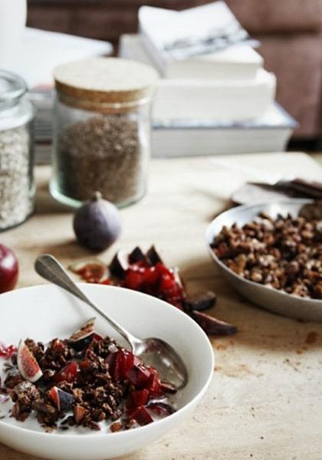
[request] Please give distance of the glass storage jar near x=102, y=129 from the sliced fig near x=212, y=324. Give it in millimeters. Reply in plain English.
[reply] Between the glass storage jar near x=102, y=129 and the sliced fig near x=212, y=324, the distance is 265mm.
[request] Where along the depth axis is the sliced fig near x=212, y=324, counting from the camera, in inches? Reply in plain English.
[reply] Looking through the camera, the sliced fig near x=212, y=324 is about 42.5in away.
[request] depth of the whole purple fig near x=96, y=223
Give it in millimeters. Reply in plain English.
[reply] From where the picture was taken, the whole purple fig near x=96, y=223 is about 1181mm away.
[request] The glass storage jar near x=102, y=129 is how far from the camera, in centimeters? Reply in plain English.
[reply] Along the camera's viewing axis, the glass storage jar near x=102, y=129 is 124.5cm out.
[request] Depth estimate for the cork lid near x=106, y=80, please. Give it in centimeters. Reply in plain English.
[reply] The z-distance from the camera to the cork lid near x=106, y=80 is 124.4cm.
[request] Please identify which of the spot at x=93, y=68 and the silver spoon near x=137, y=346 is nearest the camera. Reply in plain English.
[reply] Looking at the spot at x=93, y=68 and the silver spoon near x=137, y=346, the camera sits closer to the silver spoon near x=137, y=346.
